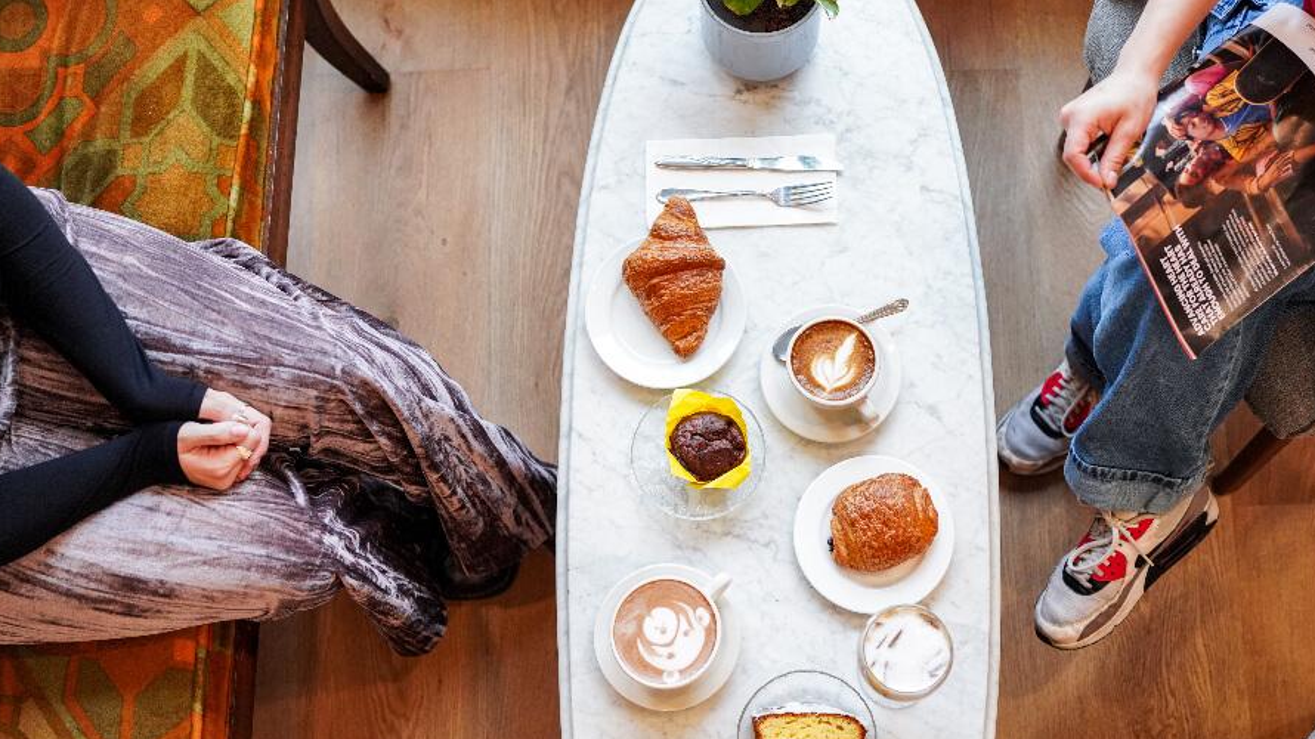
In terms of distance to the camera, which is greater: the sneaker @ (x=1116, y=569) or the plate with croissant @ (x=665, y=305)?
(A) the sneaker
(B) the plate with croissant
A
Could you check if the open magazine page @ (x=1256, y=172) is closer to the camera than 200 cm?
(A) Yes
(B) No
A
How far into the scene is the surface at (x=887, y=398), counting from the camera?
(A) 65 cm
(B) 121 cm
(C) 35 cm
B
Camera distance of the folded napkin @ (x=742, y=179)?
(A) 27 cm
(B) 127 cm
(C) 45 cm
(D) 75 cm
B
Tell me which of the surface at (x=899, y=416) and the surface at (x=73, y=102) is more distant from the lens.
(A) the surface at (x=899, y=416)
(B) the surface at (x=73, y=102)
B
